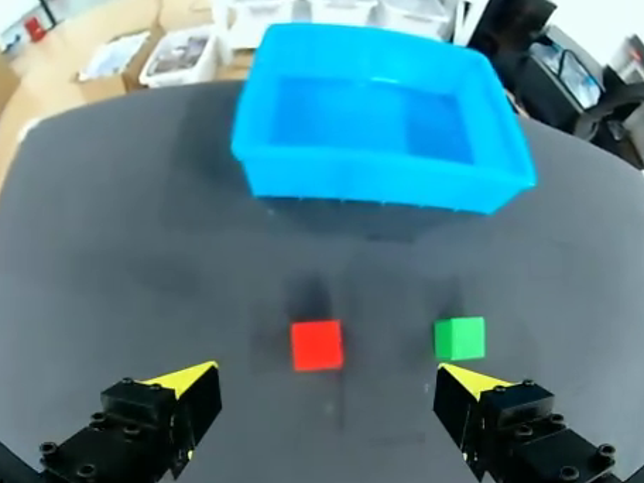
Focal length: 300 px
| range to the empty blue plastic box at pixel (379, 124) | 0.28 m. |
| range the empty blue plastic box at pixel (379, 124) to the point at (565, 300) | 0.27 m. |
| the point at (204, 50)-the point at (230, 189) closer to camera | The point at (230, 189). |
| the point at (565, 300) behind the point at (346, 410) (depth) | 0.04 m. |
| distance from camera to the point at (369, 71) | 0.28 m. |
| the point at (434, 455) depth value | 0.18 m. |
